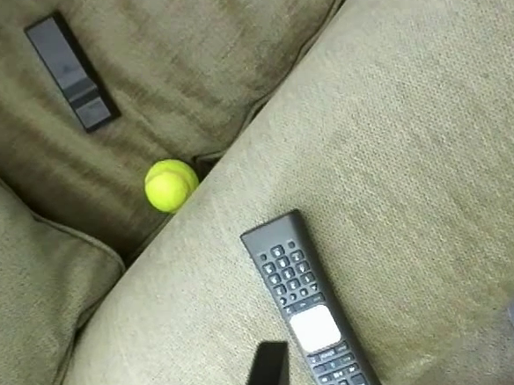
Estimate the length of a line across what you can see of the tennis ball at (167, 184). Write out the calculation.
Physical size: about 5.9 cm
Edges: (151, 203), (185, 164)
Size in pixels = sqrt((185 - 151)^2 + (203 - 164)^2) = 52 px
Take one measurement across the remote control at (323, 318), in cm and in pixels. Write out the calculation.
Physical size: about 4.4 cm
Edges: (293, 333), (342, 310)
Size in pixels = sqrt((342 - 293)^2 + (333 - 310)^2) = 54 px
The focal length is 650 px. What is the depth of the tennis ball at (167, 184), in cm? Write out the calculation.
Depth = focal length * physical size / size in pixels = 650 * 5.9 / 52 = 73.8 cm
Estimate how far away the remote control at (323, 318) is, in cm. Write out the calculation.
Depth = focal length * physical size / size in pixels = 650 * 4.4 / 54 = 53.0 cm
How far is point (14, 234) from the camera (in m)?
0.657
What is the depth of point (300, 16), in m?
0.708
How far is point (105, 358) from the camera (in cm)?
62.6
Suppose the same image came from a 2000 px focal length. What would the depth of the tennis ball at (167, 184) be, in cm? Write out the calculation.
Depth = focal length * physical size / size in pixels = 2000 * 5.9 / 52 = 226.9 cm
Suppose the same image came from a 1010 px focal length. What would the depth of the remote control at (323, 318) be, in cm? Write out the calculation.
Depth = focal length * physical size / size in pixels = 1010 * 4.4 / 54 = 82.3 cm
